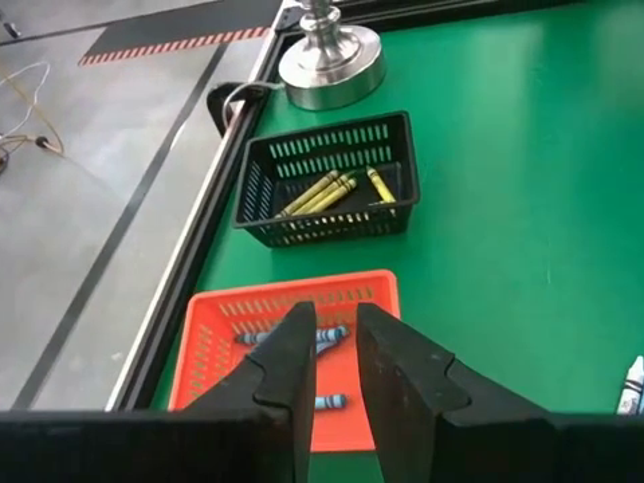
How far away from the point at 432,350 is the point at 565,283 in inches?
11.40

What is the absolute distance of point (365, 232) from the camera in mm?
381

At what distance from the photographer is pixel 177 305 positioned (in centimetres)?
38.1

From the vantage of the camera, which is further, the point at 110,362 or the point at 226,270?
the point at 110,362

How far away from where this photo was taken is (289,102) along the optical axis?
53.9cm

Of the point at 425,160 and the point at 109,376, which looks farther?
the point at 109,376

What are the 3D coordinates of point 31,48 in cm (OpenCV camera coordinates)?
(-223.8, -148.3, 320.2)

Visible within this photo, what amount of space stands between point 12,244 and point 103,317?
78.8cm

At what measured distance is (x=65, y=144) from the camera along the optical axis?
2292 millimetres

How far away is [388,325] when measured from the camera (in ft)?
0.297

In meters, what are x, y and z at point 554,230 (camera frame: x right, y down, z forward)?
(0.182, -0.009, 0.350)

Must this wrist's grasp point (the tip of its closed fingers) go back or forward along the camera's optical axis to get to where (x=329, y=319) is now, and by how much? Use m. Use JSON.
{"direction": "forward", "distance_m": 0.223}

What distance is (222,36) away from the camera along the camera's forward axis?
2.508 m

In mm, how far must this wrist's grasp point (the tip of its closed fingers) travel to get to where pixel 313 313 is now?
14

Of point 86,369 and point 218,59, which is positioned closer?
point 86,369

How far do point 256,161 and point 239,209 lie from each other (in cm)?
7.4

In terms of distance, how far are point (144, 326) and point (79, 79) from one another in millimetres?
2933

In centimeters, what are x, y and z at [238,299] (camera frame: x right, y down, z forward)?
(-6.3, 4.3, 32.0)

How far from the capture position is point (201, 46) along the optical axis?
251.7 cm

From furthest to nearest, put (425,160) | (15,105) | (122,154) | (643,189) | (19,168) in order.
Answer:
1. (15,105)
2. (19,168)
3. (122,154)
4. (425,160)
5. (643,189)

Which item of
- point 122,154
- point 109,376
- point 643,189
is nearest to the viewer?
point 643,189

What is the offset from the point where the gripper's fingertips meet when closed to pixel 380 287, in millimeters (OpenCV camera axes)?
(36, 12, 194)

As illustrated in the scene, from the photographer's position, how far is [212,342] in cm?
32.7

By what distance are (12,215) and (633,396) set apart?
96.97 inches

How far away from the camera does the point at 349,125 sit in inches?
16.04

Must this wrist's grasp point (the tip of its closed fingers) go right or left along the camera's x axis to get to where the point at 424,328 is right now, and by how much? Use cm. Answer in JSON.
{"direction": "right", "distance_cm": 7.2}

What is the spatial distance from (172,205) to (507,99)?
5.073ft
